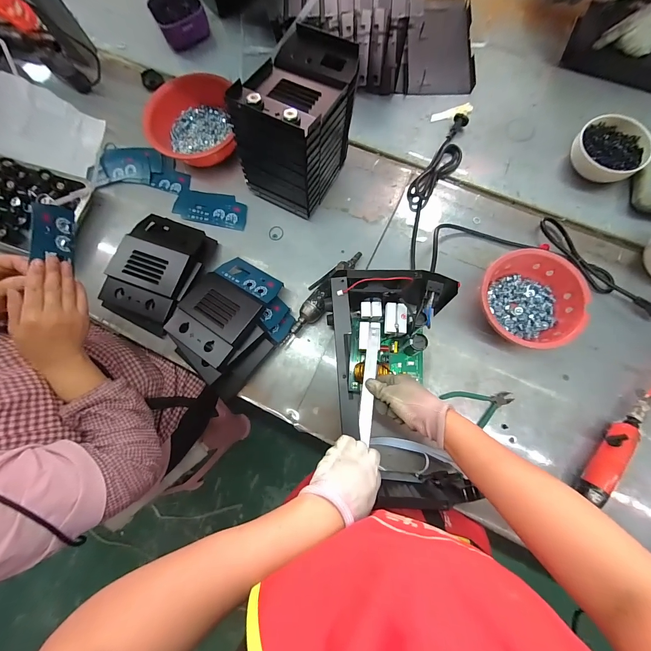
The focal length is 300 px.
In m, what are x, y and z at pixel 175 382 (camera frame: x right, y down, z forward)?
(-0.343, 0.130, 0.685)

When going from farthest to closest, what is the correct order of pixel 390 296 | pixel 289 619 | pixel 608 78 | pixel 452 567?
pixel 608 78 → pixel 390 296 → pixel 452 567 → pixel 289 619

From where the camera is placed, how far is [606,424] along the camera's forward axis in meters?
0.54

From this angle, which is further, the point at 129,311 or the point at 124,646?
the point at 129,311

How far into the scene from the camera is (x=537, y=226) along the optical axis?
2.076 ft

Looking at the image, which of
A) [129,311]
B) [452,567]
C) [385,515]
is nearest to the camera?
[452,567]

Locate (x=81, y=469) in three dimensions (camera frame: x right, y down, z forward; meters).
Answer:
(-0.344, 0.202, 0.422)

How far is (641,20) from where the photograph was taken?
25.32 inches

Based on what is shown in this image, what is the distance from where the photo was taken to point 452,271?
613mm

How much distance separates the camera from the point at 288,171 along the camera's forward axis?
0.54 m

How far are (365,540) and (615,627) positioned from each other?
0.20 meters

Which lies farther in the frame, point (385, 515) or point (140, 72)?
point (140, 72)

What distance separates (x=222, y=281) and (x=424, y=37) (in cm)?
82.3

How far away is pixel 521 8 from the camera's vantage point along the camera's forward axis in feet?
2.58

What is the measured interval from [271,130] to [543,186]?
1.959 ft

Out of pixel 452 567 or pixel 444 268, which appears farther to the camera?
pixel 444 268

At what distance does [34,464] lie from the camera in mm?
393

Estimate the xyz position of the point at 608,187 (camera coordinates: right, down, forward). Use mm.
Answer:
(635, -311, 673)

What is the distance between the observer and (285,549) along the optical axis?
28.0 centimetres

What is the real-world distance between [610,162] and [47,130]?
128.9cm

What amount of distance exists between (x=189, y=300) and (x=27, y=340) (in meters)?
0.24

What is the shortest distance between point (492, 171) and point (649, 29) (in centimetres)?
43.4

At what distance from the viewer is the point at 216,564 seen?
0.863 feet
